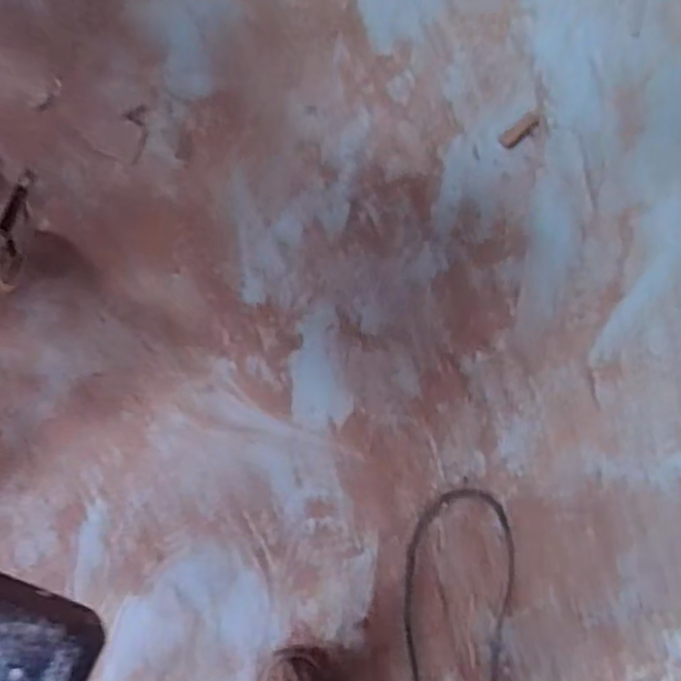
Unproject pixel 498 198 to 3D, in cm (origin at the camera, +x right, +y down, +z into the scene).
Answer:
(23.0, -20.6, 105.5)

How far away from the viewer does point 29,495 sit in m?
0.93

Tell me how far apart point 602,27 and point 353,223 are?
0.48m

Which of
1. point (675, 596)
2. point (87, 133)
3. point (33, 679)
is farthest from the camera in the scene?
point (675, 596)

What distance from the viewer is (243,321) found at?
99.6 cm

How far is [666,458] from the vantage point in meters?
1.08

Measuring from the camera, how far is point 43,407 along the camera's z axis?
3.105 feet

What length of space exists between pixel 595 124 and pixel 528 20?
0.594ft

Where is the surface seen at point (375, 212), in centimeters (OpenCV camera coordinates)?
(5.0, -18.3, 103.1)

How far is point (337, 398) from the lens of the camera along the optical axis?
1.01 metres

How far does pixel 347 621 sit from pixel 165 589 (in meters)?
0.26

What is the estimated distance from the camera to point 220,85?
99.8 cm

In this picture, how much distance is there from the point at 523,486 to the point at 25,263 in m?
0.76

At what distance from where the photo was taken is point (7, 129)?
0.98 meters

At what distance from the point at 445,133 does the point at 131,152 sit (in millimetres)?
444

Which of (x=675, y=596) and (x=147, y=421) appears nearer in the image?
(x=147, y=421)

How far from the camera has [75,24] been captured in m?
1.00

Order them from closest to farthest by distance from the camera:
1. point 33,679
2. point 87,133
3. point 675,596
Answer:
point 33,679
point 87,133
point 675,596

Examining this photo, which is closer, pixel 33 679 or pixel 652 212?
pixel 33 679

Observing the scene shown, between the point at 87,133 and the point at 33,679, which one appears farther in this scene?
the point at 87,133

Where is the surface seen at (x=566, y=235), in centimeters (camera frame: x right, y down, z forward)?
(33.6, -15.6, 107.6)

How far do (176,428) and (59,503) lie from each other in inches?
7.16

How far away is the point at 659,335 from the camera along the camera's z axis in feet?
3.56
